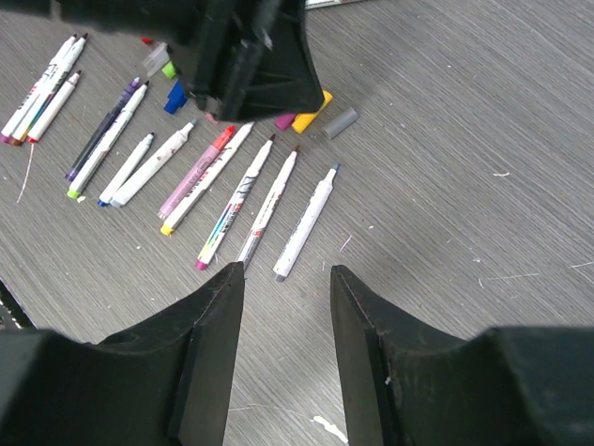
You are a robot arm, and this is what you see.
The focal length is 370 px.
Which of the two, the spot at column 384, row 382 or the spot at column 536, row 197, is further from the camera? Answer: The spot at column 536, row 197
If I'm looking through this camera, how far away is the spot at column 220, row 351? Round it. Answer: 4 inches
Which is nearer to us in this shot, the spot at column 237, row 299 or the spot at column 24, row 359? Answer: The spot at column 24, row 359
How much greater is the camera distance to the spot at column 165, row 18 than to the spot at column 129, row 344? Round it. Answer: 4 inches
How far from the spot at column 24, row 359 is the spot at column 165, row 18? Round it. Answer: 7 inches
